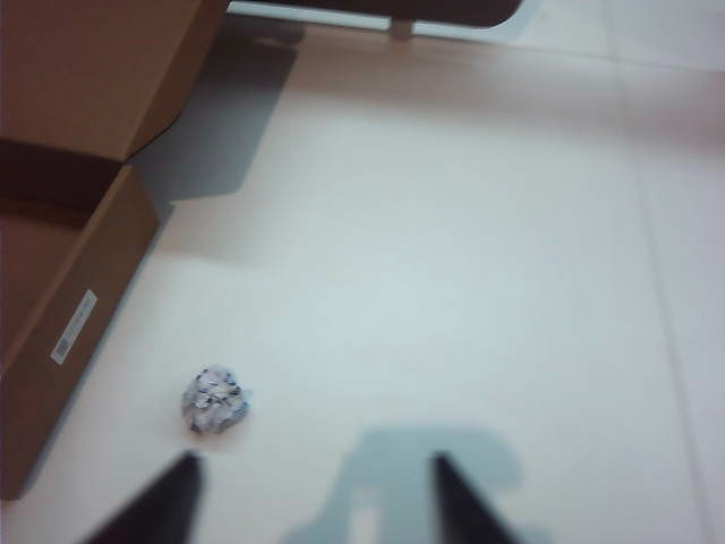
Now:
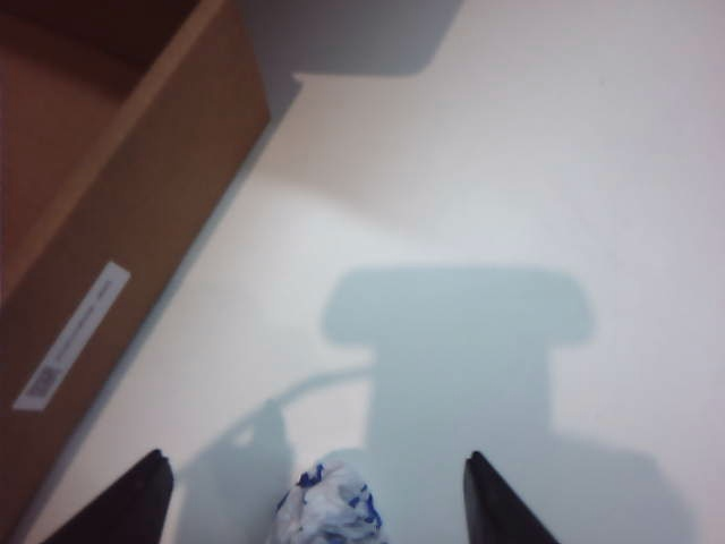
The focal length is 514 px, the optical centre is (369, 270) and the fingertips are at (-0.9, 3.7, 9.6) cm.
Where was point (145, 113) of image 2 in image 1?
[93, 233]
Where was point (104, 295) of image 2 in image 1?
[87, 306]
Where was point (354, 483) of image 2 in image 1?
[223, 371]
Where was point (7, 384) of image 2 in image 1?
[45, 346]
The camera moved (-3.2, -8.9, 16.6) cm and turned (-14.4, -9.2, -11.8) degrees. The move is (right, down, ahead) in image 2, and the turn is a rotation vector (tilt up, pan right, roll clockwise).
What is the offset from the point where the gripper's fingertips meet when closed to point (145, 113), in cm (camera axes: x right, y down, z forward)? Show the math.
Match in image 1: (93, 233)
Lens distortion: too large to triangulate
Estimated depth ≈ 12.6 cm
Right of the camera = (x − centre x) × depth / focal length = (145 − 369) × 12.6 / 514 = -5.5 cm
Down from the camera = (y − centre y) × depth / focal length = (113 − 270) × 12.6 / 514 = -3.8 cm
From the fingertips = (right, down, depth) − fingertips = (-5.5, -3.8, 12.6) − (-0.9, 3.7, 9.6) = (-4.6, -7.5, 3.0) cm
Between the fingers? no
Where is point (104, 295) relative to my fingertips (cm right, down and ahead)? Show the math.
Match in image 1: (87, 306)
Lens distortion: small
Corrected for the turn = (87, 306) rotated by (14.4, 9.2, 11.8) degrees = (192, 130)
Disparity in y = 130 − 295 = -165 px
Pixels from centre = 130 − 270 = -140 px
Depth = (focal length × move down − pixels from centre × move ahead) / disparity = (514 × (-8.9) − (-140) × 16.6) / (-165) = (-4574.6 − (-2324)) / (-165) = -2250.6 / (-165) = 13.6 cm
Right of the camera = (x − centre x) × depth / focal length = (104 − 369) × 13.6 / 514 = -7.0 cm
Down from the camera = (y − centre y) × depth / focal length = (295 − 270) × 13.6 / 514 = 0.7 cm
From the fingertips = (right, down, depth) − fingertips = (-7.0, 0.7, 13.6) − (-0.9, 3.7, 9.6) = (-6.1, -3.0, 4.0) cm
Between the fingers? no
